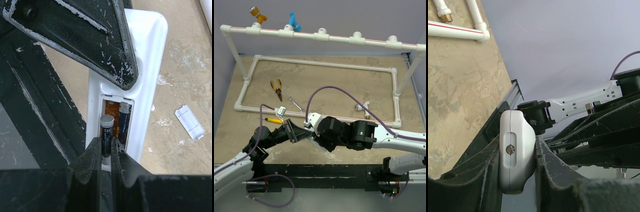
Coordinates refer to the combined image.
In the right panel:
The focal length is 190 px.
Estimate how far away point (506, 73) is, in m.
0.72
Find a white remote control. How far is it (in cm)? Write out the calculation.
Position in the image: (516, 146)
Edges: (517, 110), (517, 193)
Apparent span = 193 − 110 = 83 px
Real span ≈ 4.6 cm
Depth = focal length × real span / apparent span = 190 × 4.6 / 83 = 10.5 cm
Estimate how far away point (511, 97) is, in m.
0.70
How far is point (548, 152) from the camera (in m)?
0.10
